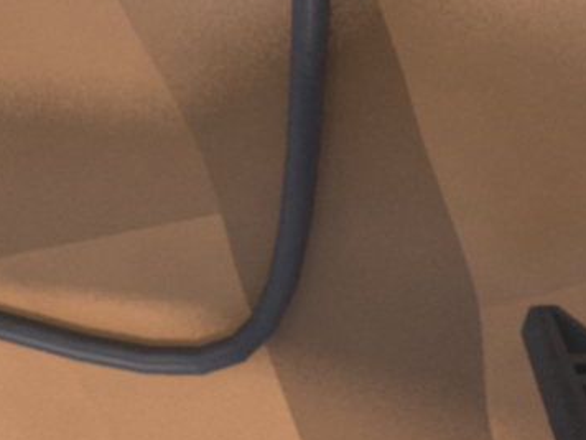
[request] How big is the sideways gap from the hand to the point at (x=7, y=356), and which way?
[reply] 0.039 m to the left
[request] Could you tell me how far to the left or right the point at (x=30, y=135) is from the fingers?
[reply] 0.028 m to the left
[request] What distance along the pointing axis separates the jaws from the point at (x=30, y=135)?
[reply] Around 0.022 m
